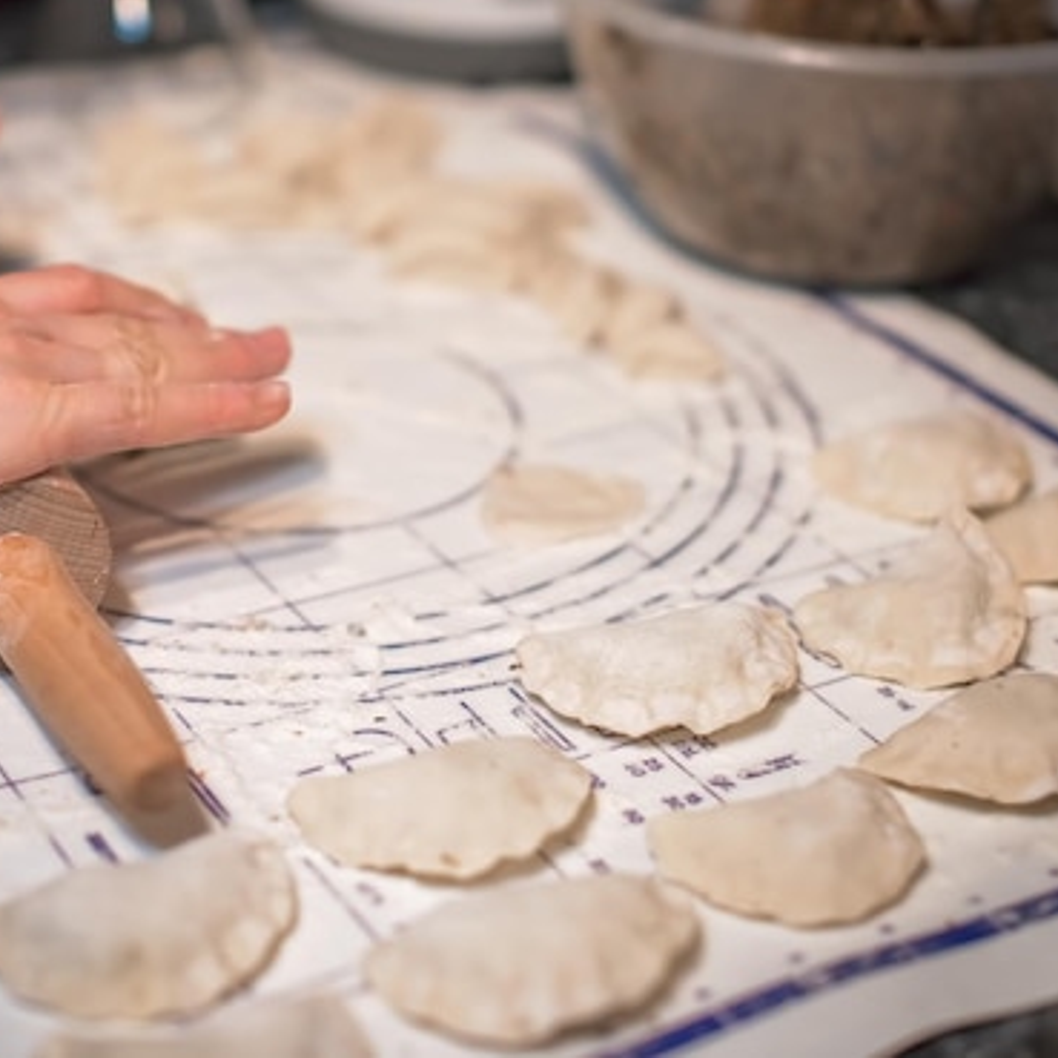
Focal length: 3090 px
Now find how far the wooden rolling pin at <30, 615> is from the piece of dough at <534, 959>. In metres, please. 0.187 metres.
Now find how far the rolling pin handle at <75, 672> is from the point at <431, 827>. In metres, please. 0.110 metres.
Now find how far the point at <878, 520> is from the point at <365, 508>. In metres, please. 0.172 metres.
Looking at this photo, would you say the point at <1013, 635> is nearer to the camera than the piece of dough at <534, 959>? No.
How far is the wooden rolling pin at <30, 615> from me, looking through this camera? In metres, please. 0.899 metres.
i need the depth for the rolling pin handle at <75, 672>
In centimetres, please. 87.8 centimetres.
